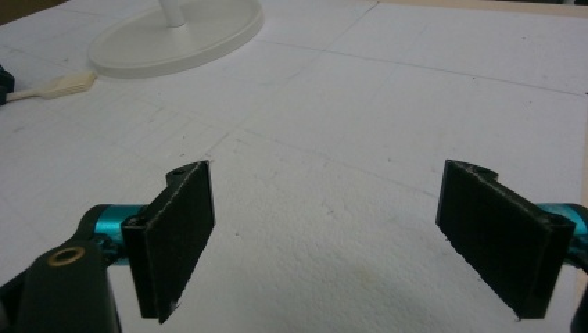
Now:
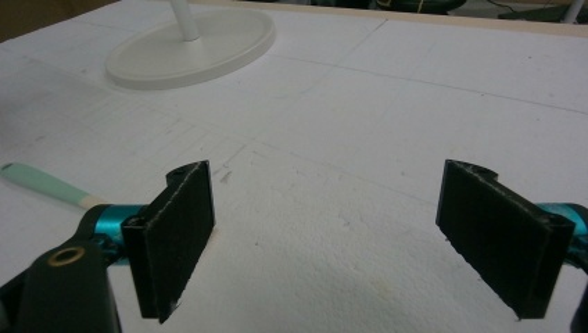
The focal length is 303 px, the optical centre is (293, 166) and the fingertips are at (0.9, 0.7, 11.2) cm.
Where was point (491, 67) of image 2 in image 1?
[484, 49]
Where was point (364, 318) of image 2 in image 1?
[344, 309]
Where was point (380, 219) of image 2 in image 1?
[365, 207]
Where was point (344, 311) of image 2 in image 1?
[325, 302]
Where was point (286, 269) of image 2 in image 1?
[266, 260]
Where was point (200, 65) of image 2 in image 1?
[185, 52]
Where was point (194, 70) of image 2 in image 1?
[179, 56]
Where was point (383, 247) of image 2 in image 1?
[367, 236]
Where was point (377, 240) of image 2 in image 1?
[361, 228]
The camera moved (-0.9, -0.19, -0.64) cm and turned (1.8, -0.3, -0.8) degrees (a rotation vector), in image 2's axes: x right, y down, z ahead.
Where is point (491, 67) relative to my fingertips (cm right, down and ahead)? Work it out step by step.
In image 1: (484, 49)
Lens distortion: small
Corrected for the turn = (484, 49) rotated by (-1.8, 0.3, 0.8) degrees = (486, 62)
Disparity in x = 486 - 491 = -5 px, too small to triangulate
Estimated depth: about 25.4 cm
Right of the camera: about 16.8 cm
Down from the camera: about -8.4 cm
From the fingertips = (right, down, depth) - fingertips = (16.8, -8.4, 25.4) - (0.9, 0.7, 11.2) = (15.9, -9.1, 14.2) cm
Would closing now pinch that exact spot? no
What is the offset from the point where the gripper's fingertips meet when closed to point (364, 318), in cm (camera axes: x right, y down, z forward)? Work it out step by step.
In image 1: (344, 309)
Lens distortion: small
Corrected for the turn = (344, 309) rotated by (-1.8, 0.3, 0.8) degrees = (344, 322)
Disparity in x = 344 - 364 = -20 px
Pixels from centre = 344 - 293 = 51 px
Depth = (focal length * move right - pixels from centre * move ahead) / disparity = (303 * (-0.9) - 51 * (-0.64)) / (-20) = (-272.7 - (-32.64)) / (-20) = -240.06 / (-20) = 12.0 cm
Right of the camera = (x - centre x) * depth / focal length = (364 - 293) * 12.0 / 303 = 2.8 cm
Down from the camera = (y - centre y) * depth / focal length = (318 - 166) * 12.0 / 303 = 6.0 cm
From the fingertips = (right, down, depth) - fingertips = (2.8, 6.0, 12.0) - (0.9, 0.7, 11.2) = (1.9, 5.3, 0.8) cm
Would closing now pinch that exact spot? no
